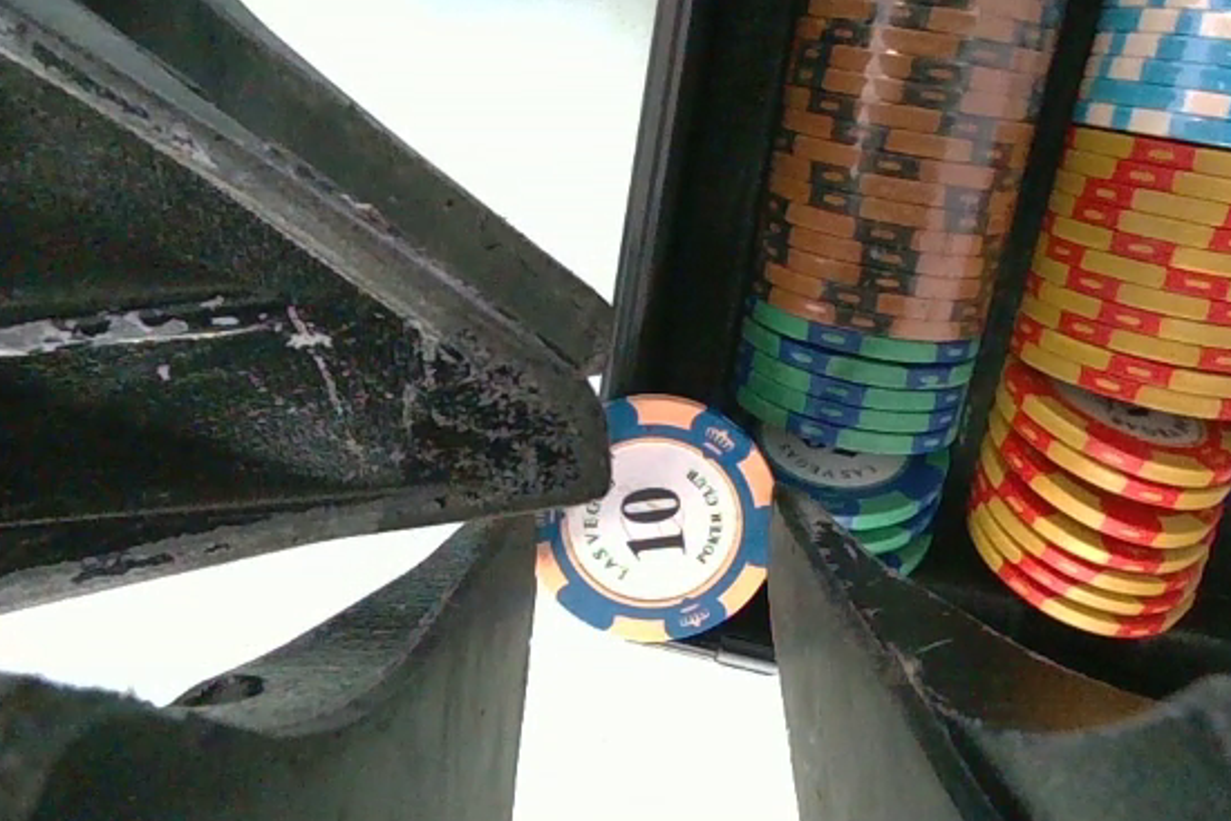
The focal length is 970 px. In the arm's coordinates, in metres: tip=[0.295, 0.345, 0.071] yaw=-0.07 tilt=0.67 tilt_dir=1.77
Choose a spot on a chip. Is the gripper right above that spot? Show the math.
Chip: at (650, 555)
Where the gripper would land: (651, 508)
Gap right in the picture ≈ 0.001 m
Gap up in the picture ≈ -0.008 m
Picture right, in the arm's axes = (cos(yaw), sin(yaw)) = (cos(-0.07), sin(-0.07)) = (0.998, -0.070)
Picture up, in the arm's axes = (-sin(yaw), cos(yaw)) = (0.070, 0.998)
Move = gap right · picture right + gap up · picture up = 0.001 · (0.998, -0.070) + (-0.008) · (0.070, 0.998) = (0.000, -0.008) m
Target = tip + move = (0.295, 0.345) + (0.000, -0.008) = (0.295, 0.337) m
Distance to move = √(0.000² + (-0.008)²) = 0.008 m
Lined up (within 0.02 m)? 0.008 < 0.02, so yes
